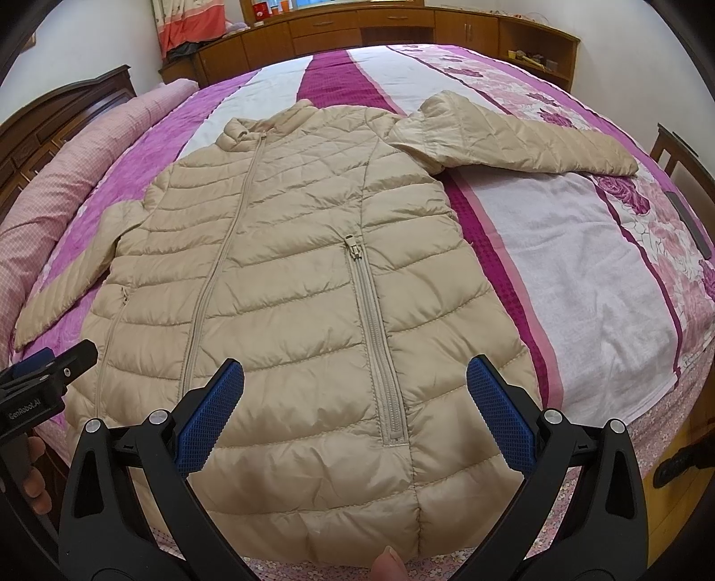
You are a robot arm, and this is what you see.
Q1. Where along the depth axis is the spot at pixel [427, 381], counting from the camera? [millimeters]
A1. 139 mm.

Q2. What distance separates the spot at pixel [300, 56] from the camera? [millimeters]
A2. 1500 mm.

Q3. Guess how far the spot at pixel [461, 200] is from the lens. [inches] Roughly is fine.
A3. 10 in.

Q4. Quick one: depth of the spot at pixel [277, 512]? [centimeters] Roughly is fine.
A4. 11 cm.

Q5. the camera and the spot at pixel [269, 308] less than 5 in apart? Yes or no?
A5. No.

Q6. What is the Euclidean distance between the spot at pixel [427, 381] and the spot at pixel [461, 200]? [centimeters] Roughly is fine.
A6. 19 cm.

